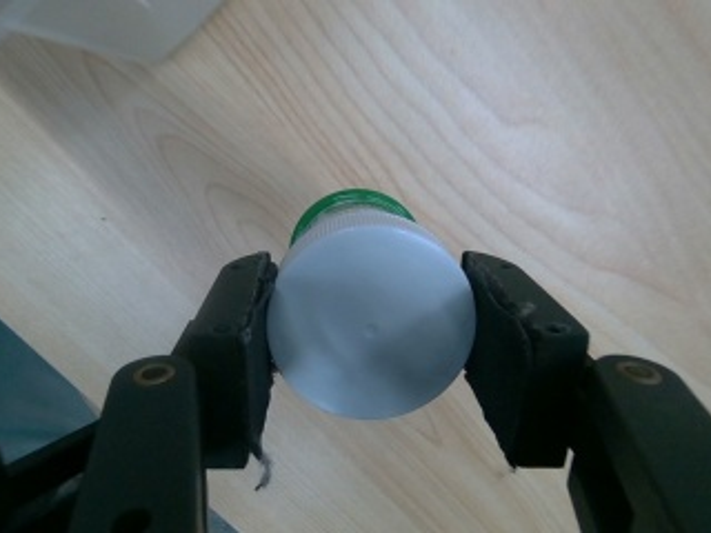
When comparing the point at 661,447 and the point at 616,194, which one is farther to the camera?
the point at 616,194

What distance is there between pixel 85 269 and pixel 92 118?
0.071m

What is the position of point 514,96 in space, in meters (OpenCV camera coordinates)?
(0.067, -0.072, 0.208)

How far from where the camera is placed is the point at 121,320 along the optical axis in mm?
233

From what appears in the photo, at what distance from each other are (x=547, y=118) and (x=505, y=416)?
6.51 inches

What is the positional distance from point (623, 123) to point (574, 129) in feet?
0.067

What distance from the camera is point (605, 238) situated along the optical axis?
225mm

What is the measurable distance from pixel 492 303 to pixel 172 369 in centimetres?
5.5

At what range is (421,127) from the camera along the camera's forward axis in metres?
0.210

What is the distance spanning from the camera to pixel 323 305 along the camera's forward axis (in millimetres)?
89

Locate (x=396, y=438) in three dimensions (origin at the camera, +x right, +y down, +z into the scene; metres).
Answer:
(0.021, 0.090, 0.253)

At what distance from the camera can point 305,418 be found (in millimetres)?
249

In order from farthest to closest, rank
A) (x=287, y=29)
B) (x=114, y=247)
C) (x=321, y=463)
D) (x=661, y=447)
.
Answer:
1. (x=321, y=463)
2. (x=114, y=247)
3. (x=287, y=29)
4. (x=661, y=447)

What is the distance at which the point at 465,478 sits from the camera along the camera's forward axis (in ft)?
0.857

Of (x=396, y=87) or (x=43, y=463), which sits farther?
(x=396, y=87)

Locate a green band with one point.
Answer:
(361, 198)

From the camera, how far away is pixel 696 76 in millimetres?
207

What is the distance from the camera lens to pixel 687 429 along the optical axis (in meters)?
0.061
